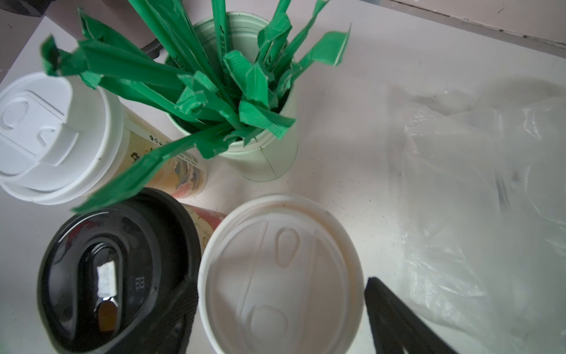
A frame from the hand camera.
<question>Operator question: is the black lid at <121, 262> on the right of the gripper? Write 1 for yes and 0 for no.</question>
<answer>0</answer>
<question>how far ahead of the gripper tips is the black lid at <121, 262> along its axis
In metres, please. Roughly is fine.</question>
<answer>In the gripper's forward direction, the gap from the tips to the black lid at <121, 262> measures 0.01 m.</answer>
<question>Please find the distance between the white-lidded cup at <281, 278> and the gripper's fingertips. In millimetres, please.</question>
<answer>The Euclidean distance from the gripper fingertips to the white-lidded cup at <281, 278> is 4 mm.</answer>
